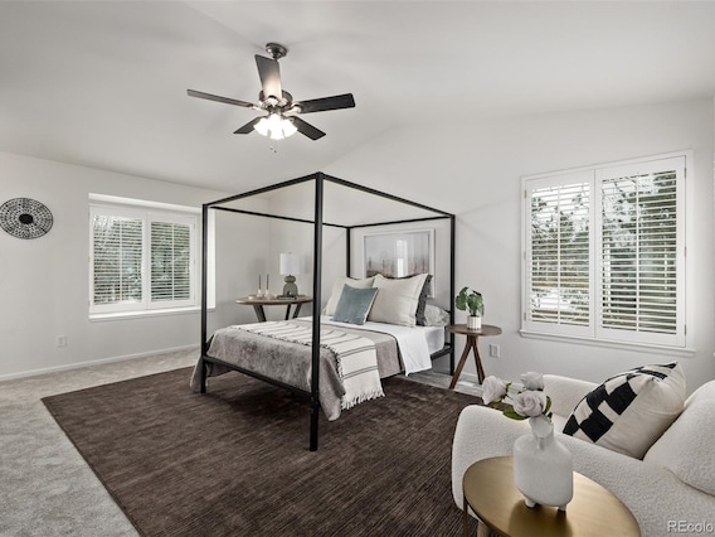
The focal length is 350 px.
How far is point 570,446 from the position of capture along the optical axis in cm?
126

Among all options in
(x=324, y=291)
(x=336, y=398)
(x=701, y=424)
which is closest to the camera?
(x=701, y=424)

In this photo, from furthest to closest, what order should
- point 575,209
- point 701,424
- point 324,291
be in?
point 324,291 → point 575,209 → point 701,424

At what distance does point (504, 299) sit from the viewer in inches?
149

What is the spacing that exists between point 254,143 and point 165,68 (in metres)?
1.51

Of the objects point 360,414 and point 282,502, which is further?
point 360,414

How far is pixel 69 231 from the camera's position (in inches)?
161

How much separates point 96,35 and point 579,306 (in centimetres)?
452

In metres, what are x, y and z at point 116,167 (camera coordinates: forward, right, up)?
(4.26, -2.99, 1.26)

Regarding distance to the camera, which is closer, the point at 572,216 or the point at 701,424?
the point at 701,424

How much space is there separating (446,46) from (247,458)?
10.2 feet

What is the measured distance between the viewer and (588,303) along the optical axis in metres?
3.29

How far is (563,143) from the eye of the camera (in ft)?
11.3

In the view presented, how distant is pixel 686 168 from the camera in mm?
2865

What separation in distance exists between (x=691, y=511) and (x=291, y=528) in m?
1.49

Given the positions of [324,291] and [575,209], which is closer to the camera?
[575,209]

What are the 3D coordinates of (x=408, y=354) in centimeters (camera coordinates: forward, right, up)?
(333, 47, -81)

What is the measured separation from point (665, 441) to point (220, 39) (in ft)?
11.3

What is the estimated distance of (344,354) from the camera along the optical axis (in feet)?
8.87

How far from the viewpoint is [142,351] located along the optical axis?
15.5 ft

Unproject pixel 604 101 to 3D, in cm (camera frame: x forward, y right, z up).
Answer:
(307, 210, 142)

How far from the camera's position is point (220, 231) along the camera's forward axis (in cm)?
559

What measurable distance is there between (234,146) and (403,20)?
275cm
